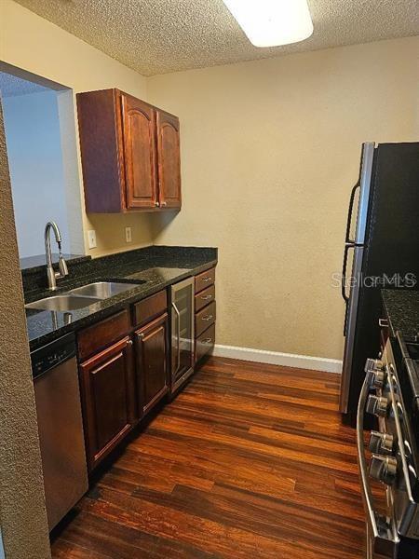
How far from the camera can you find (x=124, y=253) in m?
2.92

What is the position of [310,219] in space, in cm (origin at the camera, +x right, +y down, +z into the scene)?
(80, -48, 279)

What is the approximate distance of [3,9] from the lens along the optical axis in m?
1.78

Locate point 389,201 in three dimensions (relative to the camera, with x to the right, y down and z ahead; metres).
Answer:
(0.99, -0.43, 1.94)

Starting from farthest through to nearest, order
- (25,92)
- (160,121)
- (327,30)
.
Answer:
(25,92)
(160,121)
(327,30)

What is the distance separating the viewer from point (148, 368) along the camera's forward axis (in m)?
2.14

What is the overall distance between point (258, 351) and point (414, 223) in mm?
1702

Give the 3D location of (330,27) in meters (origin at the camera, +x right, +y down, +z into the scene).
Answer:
(0.75, -1.57, 2.20)

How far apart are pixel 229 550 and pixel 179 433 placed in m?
0.81

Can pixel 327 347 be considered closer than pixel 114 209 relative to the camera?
No

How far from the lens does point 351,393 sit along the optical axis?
2211 mm

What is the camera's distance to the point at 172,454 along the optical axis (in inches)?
79.4

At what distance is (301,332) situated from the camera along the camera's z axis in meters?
2.99

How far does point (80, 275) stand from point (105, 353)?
88 cm

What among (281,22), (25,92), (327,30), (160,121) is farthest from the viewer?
(25,92)

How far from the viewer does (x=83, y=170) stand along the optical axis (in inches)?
94.4

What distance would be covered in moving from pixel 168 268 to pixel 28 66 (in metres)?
1.51

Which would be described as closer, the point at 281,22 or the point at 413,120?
the point at 281,22

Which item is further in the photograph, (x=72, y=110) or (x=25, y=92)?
(x=25, y=92)

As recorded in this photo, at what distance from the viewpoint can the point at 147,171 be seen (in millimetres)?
2570

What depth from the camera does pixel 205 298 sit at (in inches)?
116

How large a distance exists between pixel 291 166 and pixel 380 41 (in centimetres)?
97

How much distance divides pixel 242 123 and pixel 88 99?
1.18 meters
